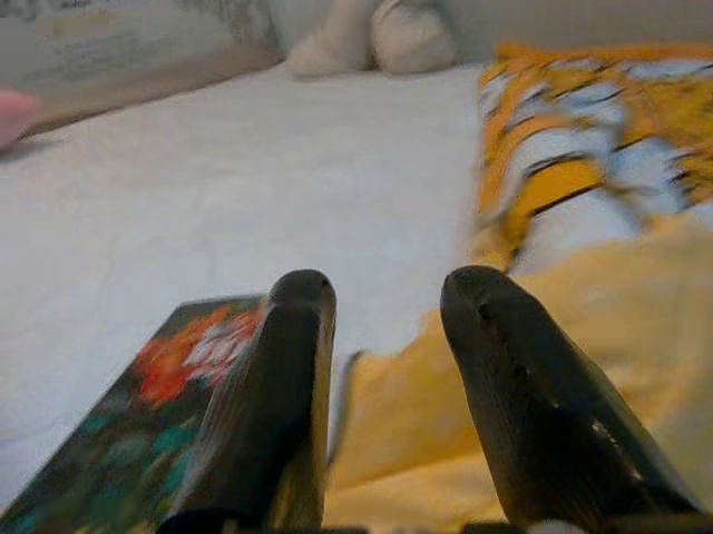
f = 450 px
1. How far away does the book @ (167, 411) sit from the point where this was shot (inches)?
around 10.8 inches
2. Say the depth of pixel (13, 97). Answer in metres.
around 0.862 metres
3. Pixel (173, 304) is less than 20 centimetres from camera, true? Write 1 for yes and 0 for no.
0
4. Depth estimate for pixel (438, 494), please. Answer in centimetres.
around 14.3 centimetres
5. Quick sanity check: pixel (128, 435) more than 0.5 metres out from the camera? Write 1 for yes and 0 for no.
0
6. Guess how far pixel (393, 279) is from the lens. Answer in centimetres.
around 38.7 centimetres
